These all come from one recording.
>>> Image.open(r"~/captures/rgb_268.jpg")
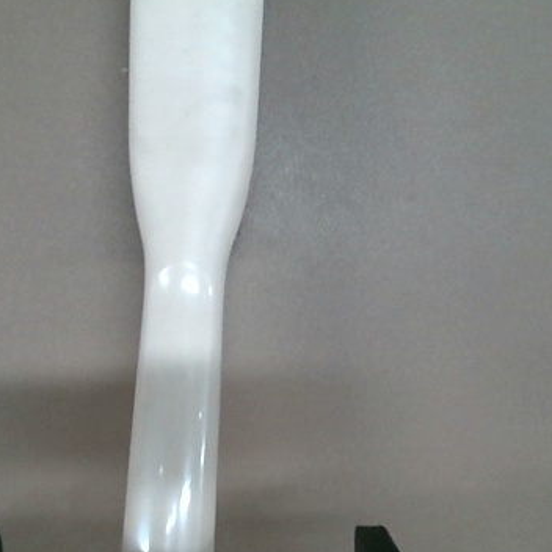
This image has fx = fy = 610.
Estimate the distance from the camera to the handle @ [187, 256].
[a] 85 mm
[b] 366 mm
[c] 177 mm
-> c
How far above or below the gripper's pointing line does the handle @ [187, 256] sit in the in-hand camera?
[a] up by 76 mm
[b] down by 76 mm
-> a
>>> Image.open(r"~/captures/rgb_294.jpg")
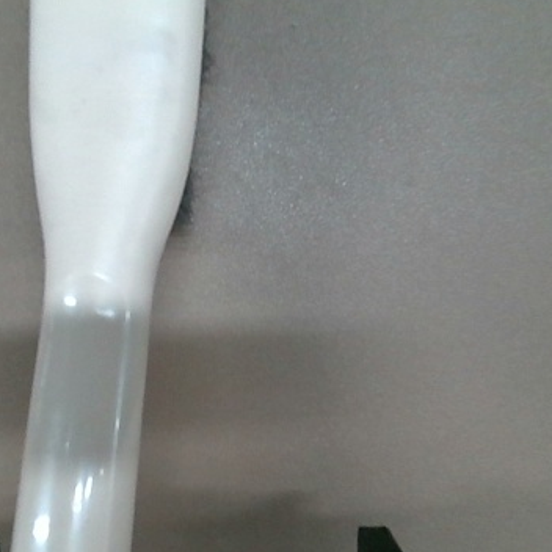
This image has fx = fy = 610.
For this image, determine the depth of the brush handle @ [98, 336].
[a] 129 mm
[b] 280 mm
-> a
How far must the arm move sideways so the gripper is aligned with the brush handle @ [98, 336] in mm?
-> Left by 15 mm
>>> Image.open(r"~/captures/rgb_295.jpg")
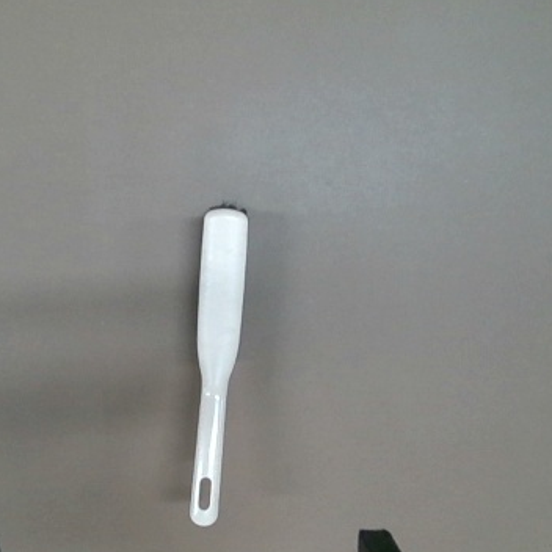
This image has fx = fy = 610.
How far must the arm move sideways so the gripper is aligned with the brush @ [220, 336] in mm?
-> Right by 14 mm
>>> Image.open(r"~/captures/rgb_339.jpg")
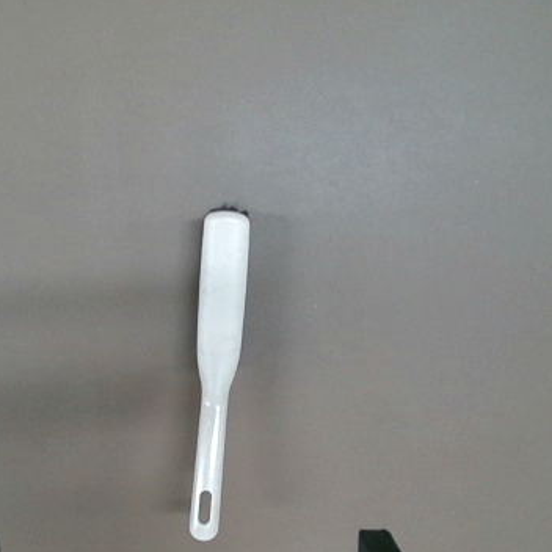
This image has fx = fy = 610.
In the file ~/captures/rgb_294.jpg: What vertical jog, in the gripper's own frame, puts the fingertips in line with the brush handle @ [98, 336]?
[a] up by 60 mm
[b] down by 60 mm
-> a
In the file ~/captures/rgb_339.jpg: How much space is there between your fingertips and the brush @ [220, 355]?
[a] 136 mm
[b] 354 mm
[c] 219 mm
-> b
